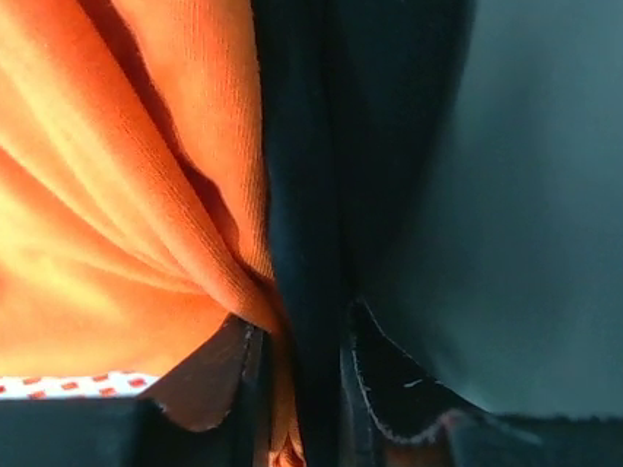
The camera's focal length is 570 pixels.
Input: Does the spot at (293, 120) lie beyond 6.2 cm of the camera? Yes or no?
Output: yes
